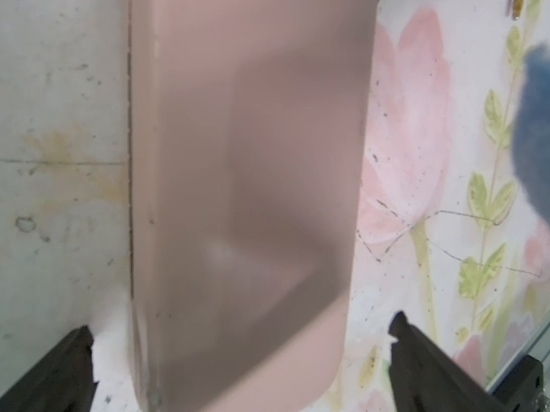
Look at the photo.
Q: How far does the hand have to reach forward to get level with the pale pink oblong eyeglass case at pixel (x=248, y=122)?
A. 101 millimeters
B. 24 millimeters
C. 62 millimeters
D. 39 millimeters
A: B
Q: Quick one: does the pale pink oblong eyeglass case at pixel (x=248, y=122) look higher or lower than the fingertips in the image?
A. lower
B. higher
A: B
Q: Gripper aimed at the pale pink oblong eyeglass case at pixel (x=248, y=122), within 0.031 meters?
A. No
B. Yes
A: A
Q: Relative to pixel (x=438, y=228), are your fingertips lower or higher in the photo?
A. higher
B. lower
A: B
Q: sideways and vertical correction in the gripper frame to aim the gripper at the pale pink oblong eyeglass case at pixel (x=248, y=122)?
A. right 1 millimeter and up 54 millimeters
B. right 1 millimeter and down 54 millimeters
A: A
